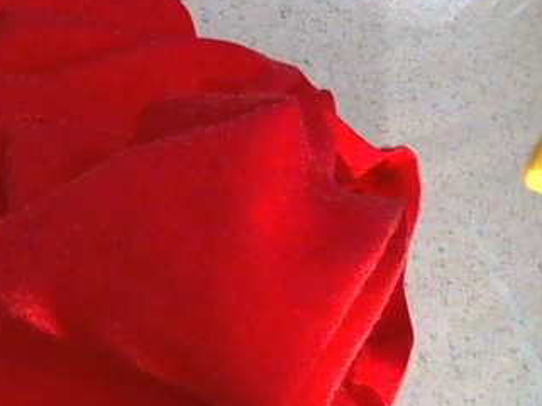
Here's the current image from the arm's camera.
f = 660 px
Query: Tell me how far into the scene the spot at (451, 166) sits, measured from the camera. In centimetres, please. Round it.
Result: approximately 46 centimetres
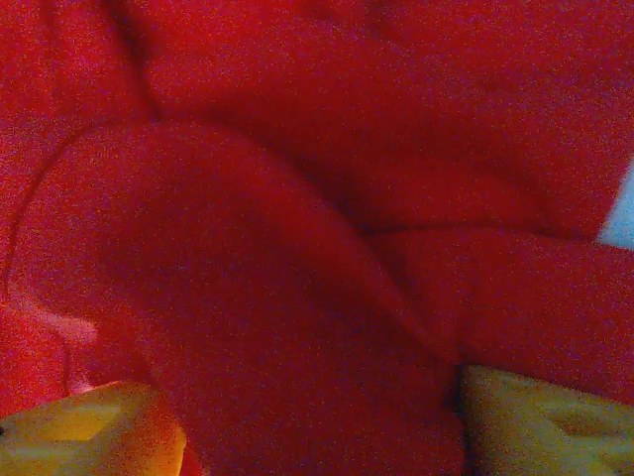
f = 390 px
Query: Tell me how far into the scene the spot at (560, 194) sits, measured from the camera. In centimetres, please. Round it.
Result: approximately 8 centimetres
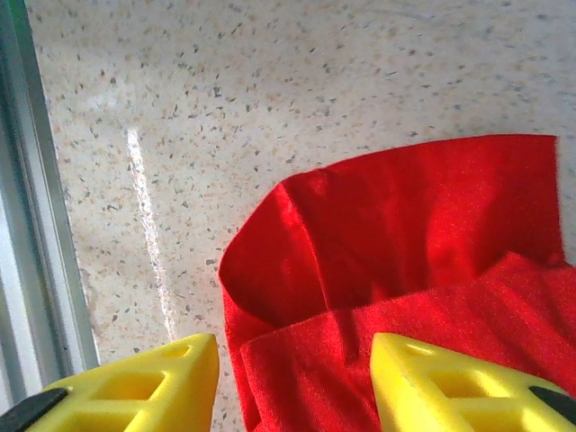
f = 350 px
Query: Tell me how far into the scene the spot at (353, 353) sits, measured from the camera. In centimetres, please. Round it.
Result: approximately 15 centimetres
